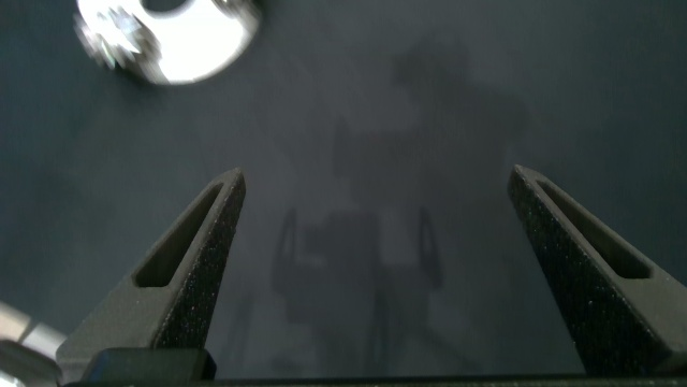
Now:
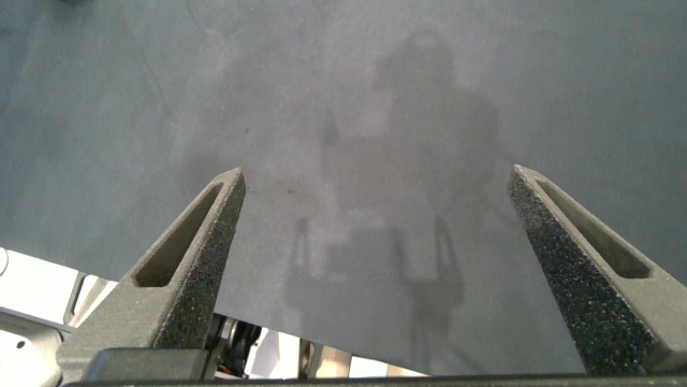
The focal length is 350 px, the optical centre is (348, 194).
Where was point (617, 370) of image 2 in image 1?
on the gripper
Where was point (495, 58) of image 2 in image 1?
hidden
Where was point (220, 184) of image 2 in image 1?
on the gripper
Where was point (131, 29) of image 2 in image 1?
[196, 120]
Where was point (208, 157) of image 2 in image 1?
[249, 273]
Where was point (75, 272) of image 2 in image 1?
hidden
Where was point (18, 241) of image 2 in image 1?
[43, 310]
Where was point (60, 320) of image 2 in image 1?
out of view
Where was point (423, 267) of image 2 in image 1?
out of view
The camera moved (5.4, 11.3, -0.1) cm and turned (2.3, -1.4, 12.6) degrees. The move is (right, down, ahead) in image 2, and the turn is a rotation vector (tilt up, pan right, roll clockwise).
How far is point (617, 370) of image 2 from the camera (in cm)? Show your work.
In image 1: it moves with the camera, so can't triangulate
Depth by eye ~ 7.5 cm
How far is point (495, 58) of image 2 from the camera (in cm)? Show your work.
In image 1: hidden, so can't triangulate
Depth by eye ~ 25.7 cm
